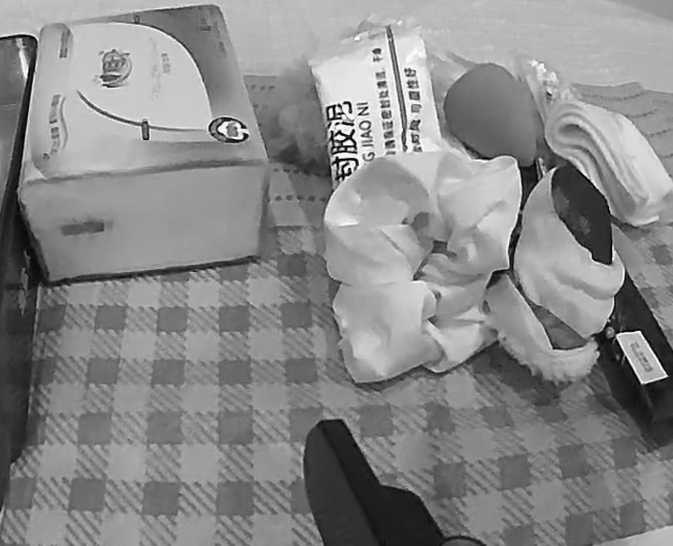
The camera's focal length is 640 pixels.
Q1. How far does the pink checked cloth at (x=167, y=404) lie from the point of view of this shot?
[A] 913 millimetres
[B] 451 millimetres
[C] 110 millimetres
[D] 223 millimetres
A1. [D] 223 millimetres

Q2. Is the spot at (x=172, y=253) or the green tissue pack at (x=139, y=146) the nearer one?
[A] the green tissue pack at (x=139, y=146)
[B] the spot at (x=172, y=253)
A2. [A] the green tissue pack at (x=139, y=146)

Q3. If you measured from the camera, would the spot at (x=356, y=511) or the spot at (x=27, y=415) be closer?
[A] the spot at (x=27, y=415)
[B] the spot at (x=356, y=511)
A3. [B] the spot at (x=356, y=511)

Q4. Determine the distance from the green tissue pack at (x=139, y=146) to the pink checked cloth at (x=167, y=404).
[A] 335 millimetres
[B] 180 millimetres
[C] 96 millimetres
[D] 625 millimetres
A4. [C] 96 millimetres

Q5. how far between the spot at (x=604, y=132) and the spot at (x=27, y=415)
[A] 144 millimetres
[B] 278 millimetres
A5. [B] 278 millimetres

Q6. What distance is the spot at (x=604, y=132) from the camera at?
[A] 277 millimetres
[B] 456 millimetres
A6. [A] 277 millimetres

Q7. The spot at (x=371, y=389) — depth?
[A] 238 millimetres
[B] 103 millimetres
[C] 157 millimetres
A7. [A] 238 millimetres

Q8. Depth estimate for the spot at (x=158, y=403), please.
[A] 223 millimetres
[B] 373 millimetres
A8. [A] 223 millimetres

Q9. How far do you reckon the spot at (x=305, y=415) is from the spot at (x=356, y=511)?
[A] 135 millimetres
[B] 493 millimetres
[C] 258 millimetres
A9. [A] 135 millimetres

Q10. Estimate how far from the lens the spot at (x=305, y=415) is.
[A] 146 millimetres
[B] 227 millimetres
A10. [B] 227 millimetres

